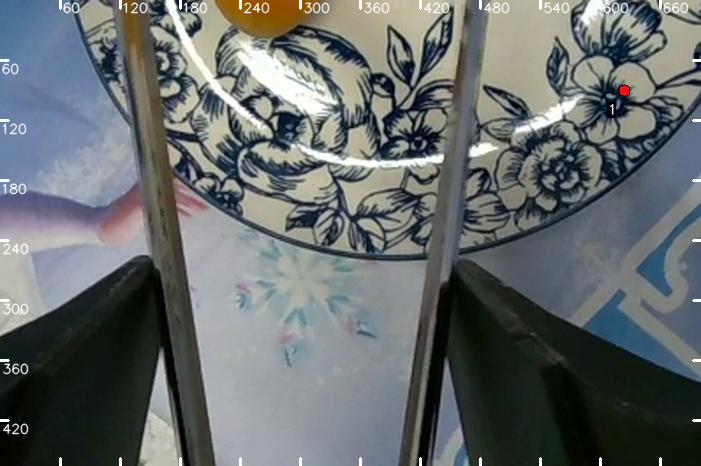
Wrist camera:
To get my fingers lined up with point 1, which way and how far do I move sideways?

9.9cm to the right

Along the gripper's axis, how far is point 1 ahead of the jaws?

7.7cm

